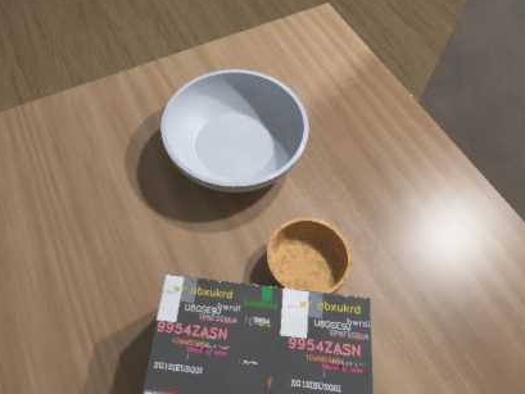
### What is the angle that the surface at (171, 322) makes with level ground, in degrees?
0

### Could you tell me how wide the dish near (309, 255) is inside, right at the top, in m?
0.054

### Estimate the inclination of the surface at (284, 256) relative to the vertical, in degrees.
90

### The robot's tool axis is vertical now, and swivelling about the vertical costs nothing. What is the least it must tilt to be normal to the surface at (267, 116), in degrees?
31

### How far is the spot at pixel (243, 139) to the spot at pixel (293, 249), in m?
0.109

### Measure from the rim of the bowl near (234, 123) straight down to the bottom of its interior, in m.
0.029

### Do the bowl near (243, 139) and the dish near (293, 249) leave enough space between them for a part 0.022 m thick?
Yes.

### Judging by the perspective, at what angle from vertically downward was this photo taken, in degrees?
30

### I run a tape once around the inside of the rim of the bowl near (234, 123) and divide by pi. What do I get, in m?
0.112

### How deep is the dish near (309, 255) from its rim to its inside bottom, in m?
0.016

